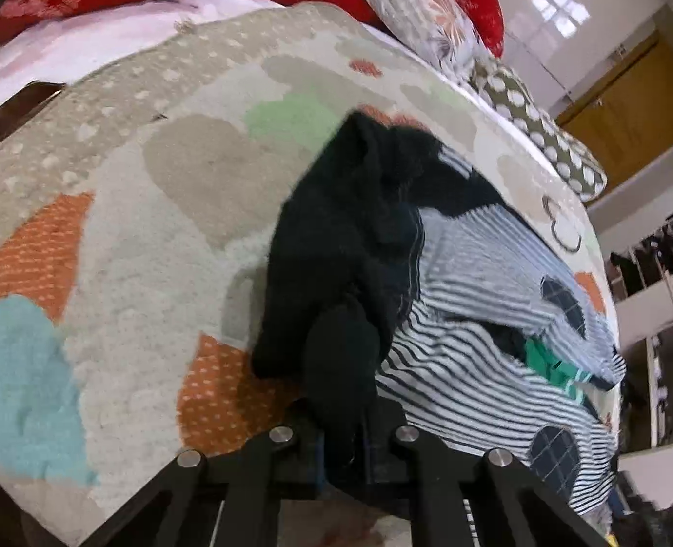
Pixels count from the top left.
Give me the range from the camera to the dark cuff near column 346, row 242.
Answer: around 14 centimetres
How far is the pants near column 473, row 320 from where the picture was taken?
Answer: around 18 centimetres
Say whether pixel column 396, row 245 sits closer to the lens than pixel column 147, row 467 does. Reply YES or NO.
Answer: NO
